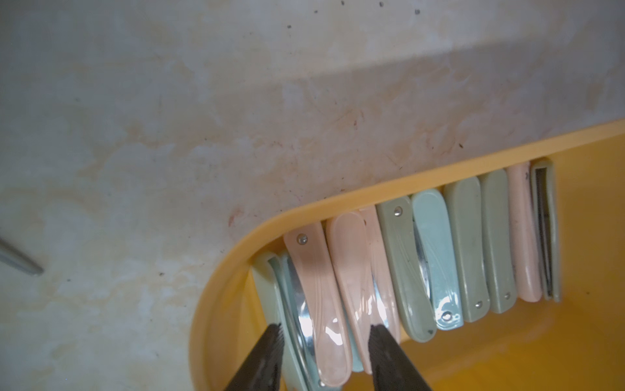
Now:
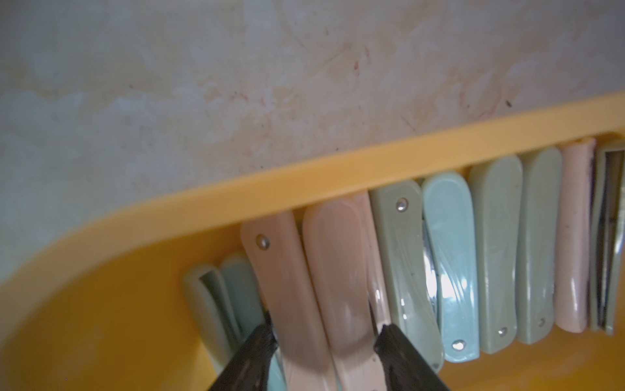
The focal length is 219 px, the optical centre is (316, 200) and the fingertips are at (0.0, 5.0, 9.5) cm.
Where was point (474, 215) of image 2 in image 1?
[449, 216]
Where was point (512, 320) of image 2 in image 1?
[485, 295]
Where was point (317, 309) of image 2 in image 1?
[336, 285]
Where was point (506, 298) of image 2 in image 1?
[478, 278]
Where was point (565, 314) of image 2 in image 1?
[523, 288]
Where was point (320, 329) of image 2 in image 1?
[339, 301]
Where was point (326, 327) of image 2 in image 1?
[343, 299]
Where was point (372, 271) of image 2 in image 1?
[377, 258]
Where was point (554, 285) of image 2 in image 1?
[513, 266]
